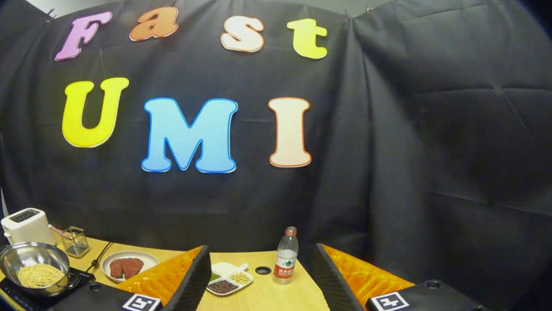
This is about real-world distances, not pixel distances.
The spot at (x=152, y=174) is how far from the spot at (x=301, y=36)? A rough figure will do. 89 cm
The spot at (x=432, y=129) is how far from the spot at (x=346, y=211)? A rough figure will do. 50 cm
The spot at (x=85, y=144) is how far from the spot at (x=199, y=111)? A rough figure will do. 50 cm
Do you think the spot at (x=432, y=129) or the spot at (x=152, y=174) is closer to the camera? the spot at (x=432, y=129)
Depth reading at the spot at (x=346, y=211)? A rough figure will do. 83 cm
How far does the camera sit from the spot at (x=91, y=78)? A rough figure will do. 59 cm
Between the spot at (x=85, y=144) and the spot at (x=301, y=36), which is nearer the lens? the spot at (x=85, y=144)
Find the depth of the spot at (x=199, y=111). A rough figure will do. 73 cm
